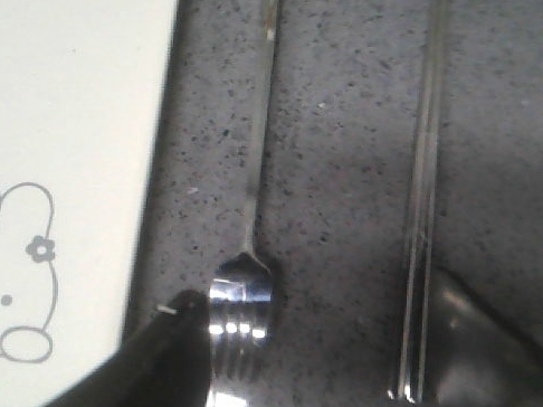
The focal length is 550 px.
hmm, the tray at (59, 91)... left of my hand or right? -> Left
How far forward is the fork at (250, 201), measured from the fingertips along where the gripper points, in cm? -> Approx. 12.7 cm
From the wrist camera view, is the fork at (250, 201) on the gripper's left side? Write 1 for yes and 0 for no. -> 1
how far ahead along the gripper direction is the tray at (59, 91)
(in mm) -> Approx. 149 mm
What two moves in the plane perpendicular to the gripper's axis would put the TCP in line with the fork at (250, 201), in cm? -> 3.2 cm to the left, 2.5 cm down
